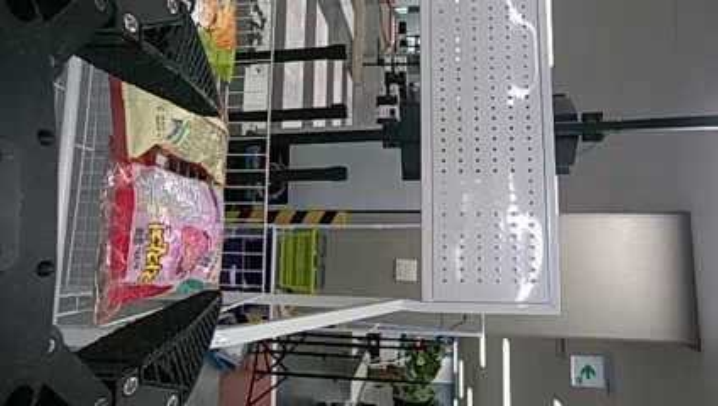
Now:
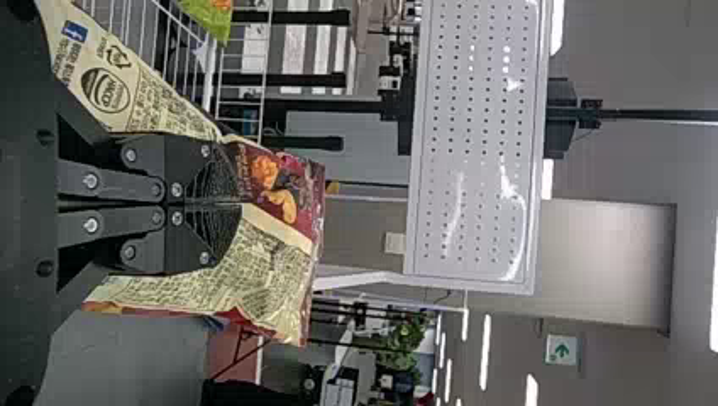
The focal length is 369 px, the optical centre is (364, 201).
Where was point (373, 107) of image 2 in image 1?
[374, 135]
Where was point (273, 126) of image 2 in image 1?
[276, 160]
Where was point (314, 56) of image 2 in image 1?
[312, 90]
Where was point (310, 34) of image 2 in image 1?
[308, 70]
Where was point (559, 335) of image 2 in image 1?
[583, 356]
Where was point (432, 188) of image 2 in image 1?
[446, 210]
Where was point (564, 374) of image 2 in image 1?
[593, 398]
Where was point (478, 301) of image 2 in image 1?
[494, 325]
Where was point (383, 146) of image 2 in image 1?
[387, 172]
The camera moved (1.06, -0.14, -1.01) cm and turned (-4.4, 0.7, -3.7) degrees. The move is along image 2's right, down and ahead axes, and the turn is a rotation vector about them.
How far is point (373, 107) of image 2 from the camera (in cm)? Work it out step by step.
Same point in image 1: (374, 135)
Lens distortion: small
Without the rotation = (374, 135) rotated by (4.4, -0.7, 3.7) degrees = (375, 106)
Shift in x = 375 − 373 = 2 px, too small to triangulate
Depth ≈ 149.3 cm
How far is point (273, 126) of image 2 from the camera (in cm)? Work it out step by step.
Same point in image 1: (276, 160)
Lens distortion: small
Without the rotation = (276, 160) rotated by (4.4, -0.7, 3.7) degrees = (274, 125)
Shift in x = 274 − 273 = 1 px, too small to triangulate
Depth ≈ 232.2 cm
